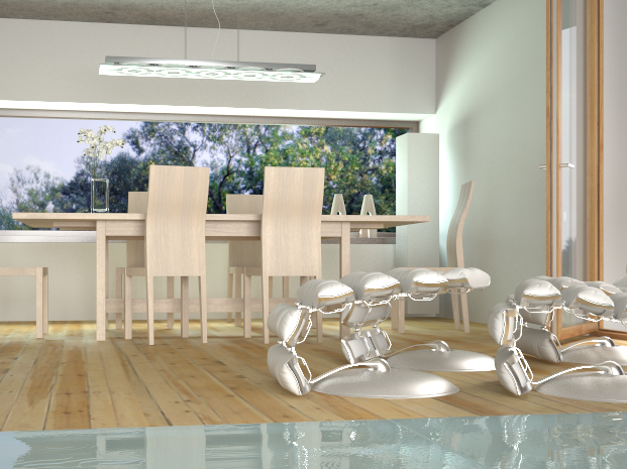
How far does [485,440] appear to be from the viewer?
2.31 m

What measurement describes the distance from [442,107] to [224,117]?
190cm

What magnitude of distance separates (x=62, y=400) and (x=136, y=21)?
198 inches

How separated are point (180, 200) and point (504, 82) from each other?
291 centimetres

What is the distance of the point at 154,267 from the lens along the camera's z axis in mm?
5037

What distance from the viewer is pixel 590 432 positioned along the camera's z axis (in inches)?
96.4

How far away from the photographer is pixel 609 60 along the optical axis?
6.00 metres

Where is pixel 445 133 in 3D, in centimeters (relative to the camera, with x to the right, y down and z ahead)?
(112, -86, 782)

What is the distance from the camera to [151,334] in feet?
16.4

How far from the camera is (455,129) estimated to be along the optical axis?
7.62m

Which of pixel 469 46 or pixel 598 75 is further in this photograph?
pixel 469 46

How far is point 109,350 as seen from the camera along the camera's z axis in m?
4.63

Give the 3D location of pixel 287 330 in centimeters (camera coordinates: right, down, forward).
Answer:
(-9, 32, 298)

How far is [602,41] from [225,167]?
3.37m

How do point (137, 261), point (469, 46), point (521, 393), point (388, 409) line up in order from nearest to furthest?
point (388, 409) < point (521, 393) < point (137, 261) < point (469, 46)

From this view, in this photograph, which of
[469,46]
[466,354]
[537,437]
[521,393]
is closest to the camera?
[537,437]

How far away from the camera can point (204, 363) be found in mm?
4040

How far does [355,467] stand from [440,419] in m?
0.70

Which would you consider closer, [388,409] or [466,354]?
[388,409]

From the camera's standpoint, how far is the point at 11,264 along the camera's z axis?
7.05 meters

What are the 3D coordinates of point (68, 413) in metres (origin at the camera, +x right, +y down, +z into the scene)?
(-0.74, 0.54, 2.64)

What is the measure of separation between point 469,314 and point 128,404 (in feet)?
15.9

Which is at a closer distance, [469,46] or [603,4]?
[603,4]
